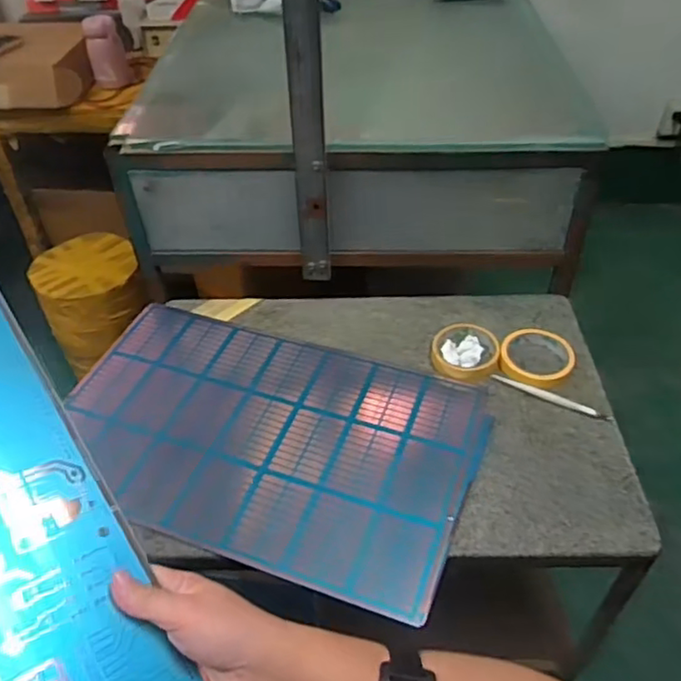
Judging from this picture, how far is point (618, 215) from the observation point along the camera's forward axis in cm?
194.4

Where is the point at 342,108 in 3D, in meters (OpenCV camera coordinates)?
(0.004, -0.422, 1.142)

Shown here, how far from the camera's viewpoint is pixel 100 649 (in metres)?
0.38

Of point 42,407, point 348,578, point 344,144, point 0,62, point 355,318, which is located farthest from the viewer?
point 0,62

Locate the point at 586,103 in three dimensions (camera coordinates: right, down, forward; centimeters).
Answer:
(37.0, -35.6, 94.3)

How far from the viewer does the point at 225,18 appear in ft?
3.73

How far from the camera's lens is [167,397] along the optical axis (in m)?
0.81

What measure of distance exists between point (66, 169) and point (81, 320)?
1.484 ft

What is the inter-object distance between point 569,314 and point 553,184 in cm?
19.3

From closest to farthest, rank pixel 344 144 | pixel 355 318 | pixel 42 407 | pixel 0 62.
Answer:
pixel 42 407 < pixel 344 144 < pixel 355 318 < pixel 0 62

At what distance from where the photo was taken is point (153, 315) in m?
0.92

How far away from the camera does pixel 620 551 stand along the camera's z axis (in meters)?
0.65

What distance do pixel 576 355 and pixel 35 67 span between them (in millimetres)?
1187

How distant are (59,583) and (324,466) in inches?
14.88

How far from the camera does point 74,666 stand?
36.8 cm

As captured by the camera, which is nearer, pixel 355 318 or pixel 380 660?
pixel 380 660

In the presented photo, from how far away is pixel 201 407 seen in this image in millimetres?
793

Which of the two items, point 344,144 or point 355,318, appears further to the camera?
point 355,318

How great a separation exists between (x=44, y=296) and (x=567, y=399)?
97.6 centimetres

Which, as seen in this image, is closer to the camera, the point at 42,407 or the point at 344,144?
the point at 42,407

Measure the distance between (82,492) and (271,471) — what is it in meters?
0.32

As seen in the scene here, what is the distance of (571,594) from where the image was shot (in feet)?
3.59

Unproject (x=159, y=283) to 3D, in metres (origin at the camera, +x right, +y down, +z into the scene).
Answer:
(-0.271, -0.085, 0.940)
